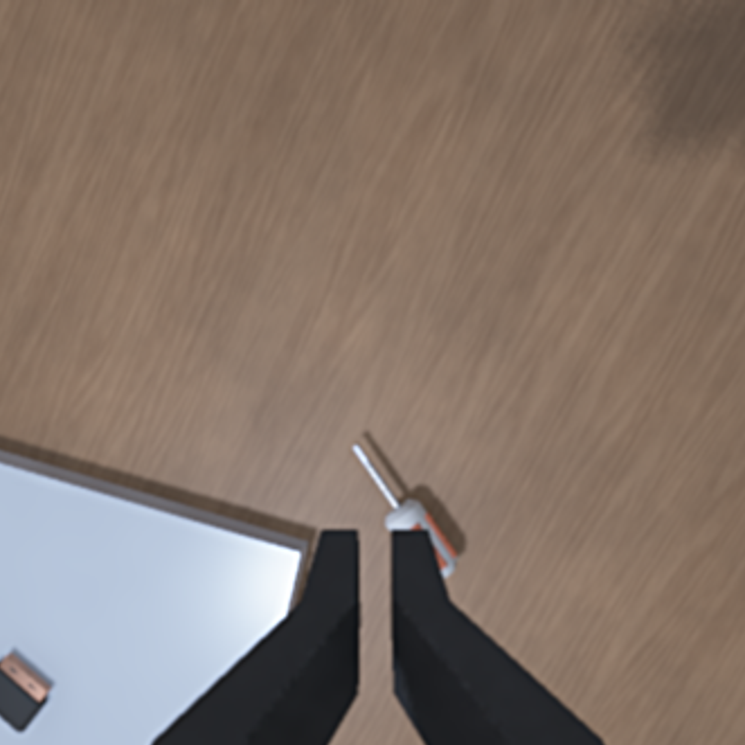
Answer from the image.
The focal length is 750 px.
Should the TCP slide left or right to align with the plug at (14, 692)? left
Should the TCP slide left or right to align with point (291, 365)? left
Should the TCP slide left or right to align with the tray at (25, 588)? left
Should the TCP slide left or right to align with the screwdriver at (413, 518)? right
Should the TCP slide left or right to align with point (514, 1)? right
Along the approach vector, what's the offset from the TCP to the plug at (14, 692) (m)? 0.208
